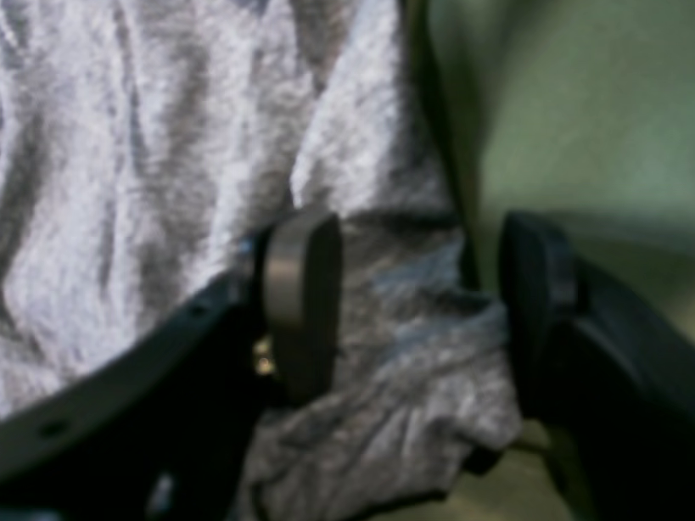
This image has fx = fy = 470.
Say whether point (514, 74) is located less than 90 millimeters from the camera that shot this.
No.

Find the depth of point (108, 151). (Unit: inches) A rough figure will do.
I'd estimate 7 inches.

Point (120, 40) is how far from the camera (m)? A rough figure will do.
It's 0.19 meters away.

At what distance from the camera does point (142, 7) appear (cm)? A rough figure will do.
Estimated at 18 centimeters.

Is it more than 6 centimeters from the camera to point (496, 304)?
Yes.

